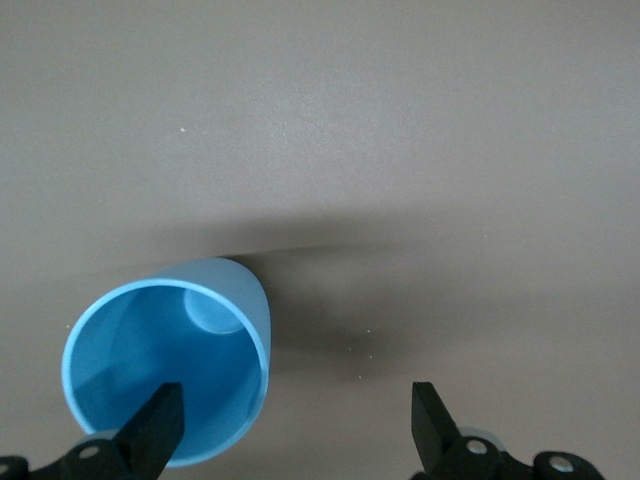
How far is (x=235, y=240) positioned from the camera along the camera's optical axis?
252 mm

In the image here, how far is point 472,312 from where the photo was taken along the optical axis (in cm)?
27.0

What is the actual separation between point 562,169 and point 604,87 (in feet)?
0.185

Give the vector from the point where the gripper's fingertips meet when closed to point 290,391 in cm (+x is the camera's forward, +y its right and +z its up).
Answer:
(10.9, -1.3, -4.2)

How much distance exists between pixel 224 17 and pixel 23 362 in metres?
0.259

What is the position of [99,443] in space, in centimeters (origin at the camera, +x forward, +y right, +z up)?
(10.7, -6.2, -5.5)

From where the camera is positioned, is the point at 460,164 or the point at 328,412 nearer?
the point at 460,164

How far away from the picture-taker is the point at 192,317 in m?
0.257

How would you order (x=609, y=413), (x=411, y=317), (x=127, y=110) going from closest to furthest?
(x=127, y=110) → (x=411, y=317) → (x=609, y=413)

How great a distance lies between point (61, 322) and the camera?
255 millimetres

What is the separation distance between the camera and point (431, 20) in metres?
0.235

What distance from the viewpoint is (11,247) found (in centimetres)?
24.5

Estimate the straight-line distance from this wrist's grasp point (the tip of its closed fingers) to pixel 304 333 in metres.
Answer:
0.103

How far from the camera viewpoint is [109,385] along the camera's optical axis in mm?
172

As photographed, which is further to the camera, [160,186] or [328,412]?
[328,412]

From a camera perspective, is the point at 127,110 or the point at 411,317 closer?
the point at 127,110

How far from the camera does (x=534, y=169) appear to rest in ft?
0.836

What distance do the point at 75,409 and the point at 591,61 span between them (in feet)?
1.102

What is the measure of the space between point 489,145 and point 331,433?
0.747 ft

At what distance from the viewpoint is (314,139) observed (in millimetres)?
244

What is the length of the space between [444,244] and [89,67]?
0.247 metres

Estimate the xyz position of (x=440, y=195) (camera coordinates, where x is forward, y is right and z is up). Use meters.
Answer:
(0.254, 0.077, 0.032)

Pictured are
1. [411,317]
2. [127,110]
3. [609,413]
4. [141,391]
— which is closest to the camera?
[141,391]

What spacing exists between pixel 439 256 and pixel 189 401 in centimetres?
17.6

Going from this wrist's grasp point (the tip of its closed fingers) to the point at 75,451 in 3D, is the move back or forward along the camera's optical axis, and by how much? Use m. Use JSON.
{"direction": "back", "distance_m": 0.061}

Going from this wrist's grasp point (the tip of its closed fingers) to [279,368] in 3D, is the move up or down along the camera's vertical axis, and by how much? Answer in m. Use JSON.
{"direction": "down", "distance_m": 0.024}

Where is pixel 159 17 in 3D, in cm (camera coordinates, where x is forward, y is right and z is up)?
(22.6, -9.7, 13.4)
